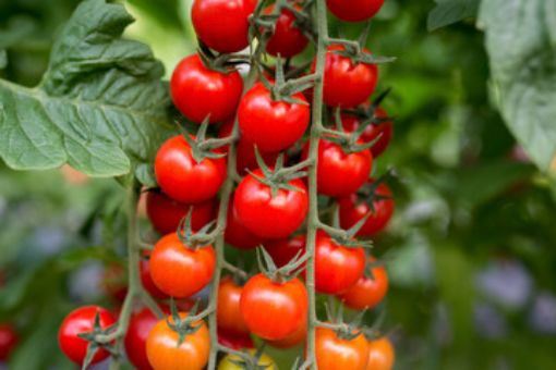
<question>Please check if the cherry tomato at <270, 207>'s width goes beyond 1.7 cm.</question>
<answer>Yep.</answer>
